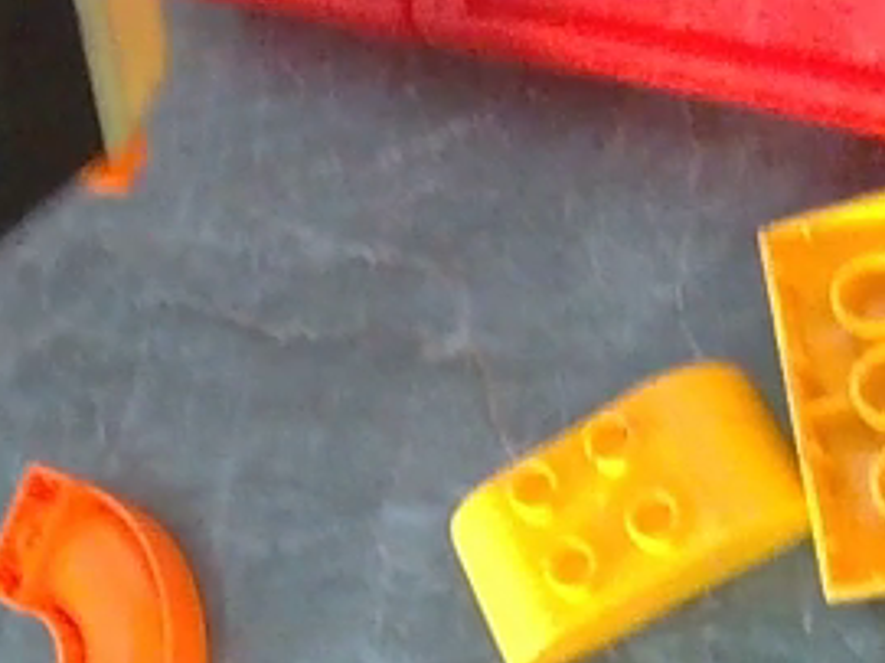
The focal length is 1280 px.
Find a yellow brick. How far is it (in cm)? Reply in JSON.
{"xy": [671, 488], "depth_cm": 21.5}
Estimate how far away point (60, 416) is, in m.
0.331
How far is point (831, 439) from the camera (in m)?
0.201
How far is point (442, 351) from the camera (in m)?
0.273
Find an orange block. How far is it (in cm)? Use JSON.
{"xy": [76, 560], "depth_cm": 29.4}
